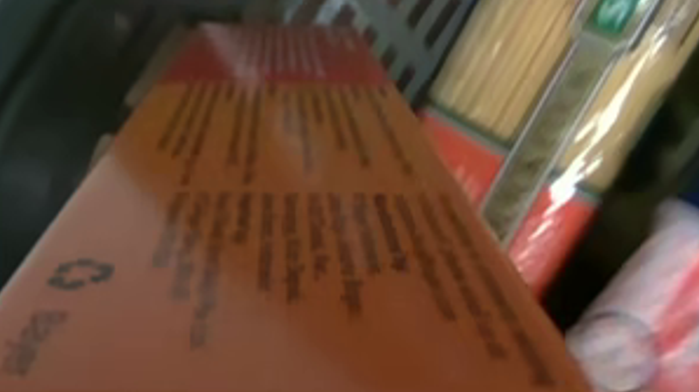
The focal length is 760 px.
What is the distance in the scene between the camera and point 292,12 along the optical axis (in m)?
0.23

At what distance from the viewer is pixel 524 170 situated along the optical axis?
0.30 metres

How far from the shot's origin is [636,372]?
256 millimetres

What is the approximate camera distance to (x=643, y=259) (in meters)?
0.26

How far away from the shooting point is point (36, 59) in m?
0.17

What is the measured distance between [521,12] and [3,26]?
0.667ft

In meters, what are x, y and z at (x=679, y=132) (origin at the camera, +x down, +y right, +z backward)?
(-0.024, 0.120, -0.292)

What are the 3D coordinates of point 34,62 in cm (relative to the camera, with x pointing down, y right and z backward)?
(-3.0, -7.2, -16.6)

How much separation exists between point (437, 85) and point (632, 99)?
0.248 ft

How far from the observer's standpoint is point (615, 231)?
0.971 ft

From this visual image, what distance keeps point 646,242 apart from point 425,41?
0.370 feet

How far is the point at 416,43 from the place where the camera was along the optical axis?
30.6 centimetres

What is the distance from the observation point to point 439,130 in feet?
1.04

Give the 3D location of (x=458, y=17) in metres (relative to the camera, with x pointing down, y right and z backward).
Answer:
(-0.075, 0.045, -0.322)

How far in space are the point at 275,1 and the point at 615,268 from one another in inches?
6.48

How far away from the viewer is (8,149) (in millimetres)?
169
